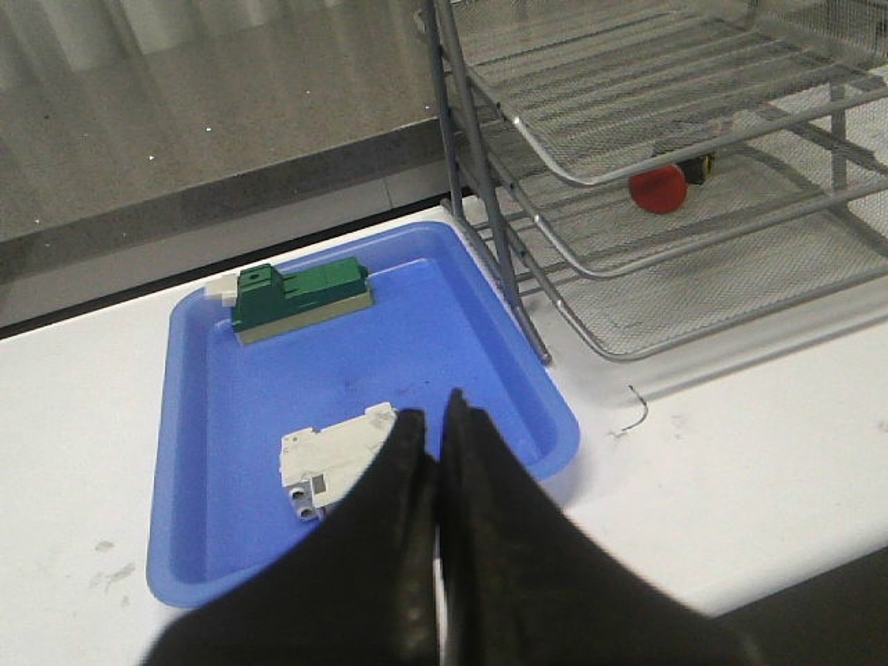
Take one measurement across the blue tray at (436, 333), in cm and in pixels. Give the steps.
Physical size ~ 25.8 cm
Opposite edges: (156, 463), (518, 329)
Size in the image = sqrt((518 - 156)**2 + (463 - 329)**2) = 386 px
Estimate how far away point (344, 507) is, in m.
0.085
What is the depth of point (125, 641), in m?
0.381
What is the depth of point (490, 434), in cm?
10.5
